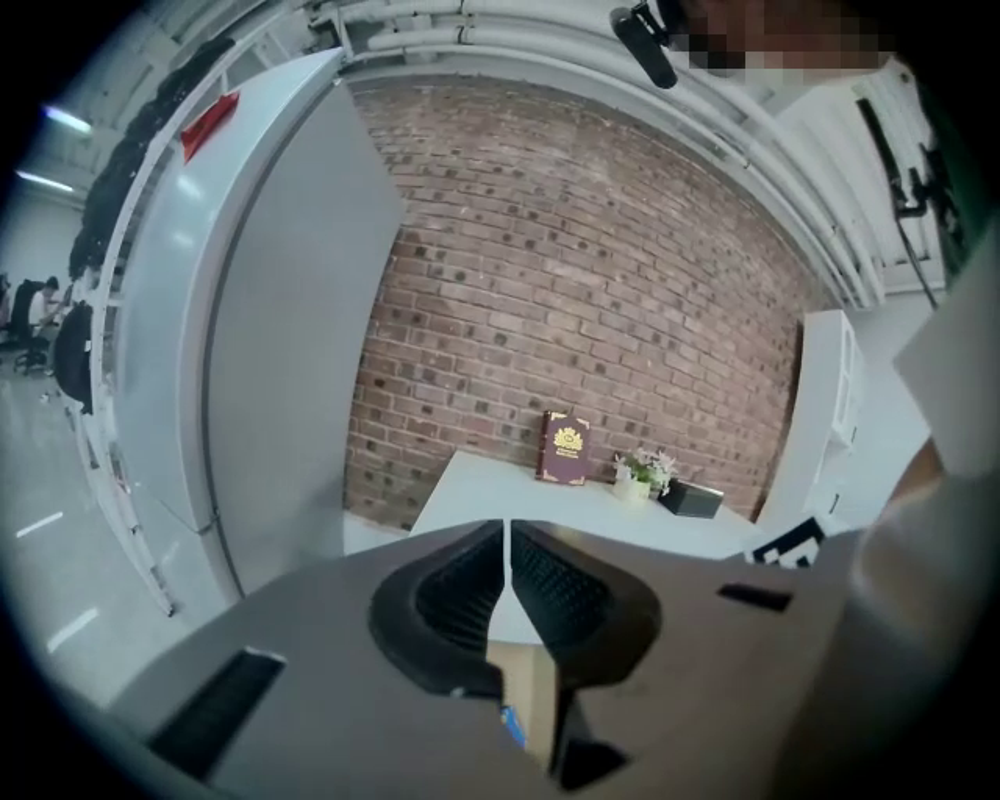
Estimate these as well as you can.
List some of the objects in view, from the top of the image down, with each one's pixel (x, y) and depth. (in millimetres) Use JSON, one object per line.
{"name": "dark red book", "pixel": [564, 439], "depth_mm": 730}
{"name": "white flower pot", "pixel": [628, 489], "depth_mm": 673}
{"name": "black box", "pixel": [685, 499], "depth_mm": 619}

